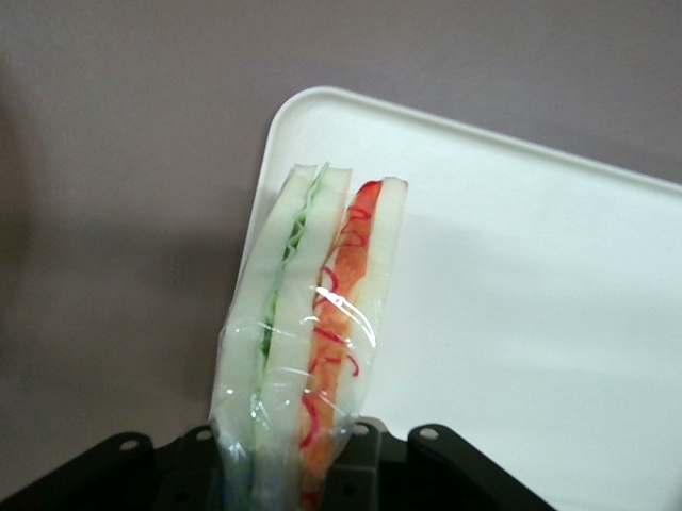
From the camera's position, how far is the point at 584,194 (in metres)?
0.285

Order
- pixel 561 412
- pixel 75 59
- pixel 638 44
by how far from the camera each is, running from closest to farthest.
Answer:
pixel 75 59, pixel 638 44, pixel 561 412

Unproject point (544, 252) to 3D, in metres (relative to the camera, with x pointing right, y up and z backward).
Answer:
(0.141, 0.006, -0.290)

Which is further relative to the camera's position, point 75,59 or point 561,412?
point 561,412

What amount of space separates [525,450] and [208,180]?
12.06 inches

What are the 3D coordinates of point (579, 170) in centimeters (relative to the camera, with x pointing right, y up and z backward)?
(16.2, 6.2, -28.3)

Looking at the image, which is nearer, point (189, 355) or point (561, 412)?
point (189, 355)

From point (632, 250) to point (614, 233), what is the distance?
2.0cm

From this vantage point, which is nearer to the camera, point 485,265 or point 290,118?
point 290,118

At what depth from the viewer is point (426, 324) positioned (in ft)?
0.960

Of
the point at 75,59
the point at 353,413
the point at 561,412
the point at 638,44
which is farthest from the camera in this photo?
the point at 561,412

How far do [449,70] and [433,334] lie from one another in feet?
0.584

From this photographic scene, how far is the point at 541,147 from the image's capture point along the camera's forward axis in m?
0.276

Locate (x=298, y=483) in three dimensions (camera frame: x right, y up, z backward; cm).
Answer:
(-1.1, -5.6, -10.2)

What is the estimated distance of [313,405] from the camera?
10.9 centimetres

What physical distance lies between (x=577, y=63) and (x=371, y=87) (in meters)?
0.137

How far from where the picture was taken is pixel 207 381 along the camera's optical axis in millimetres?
290

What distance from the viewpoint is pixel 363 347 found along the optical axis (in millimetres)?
119

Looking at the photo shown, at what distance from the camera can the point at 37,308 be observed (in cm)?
27.4

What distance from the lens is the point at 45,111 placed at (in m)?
0.254

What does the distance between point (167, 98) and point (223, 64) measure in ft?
0.134

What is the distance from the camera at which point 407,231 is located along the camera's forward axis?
0.921 feet

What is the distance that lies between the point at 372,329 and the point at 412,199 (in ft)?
0.560
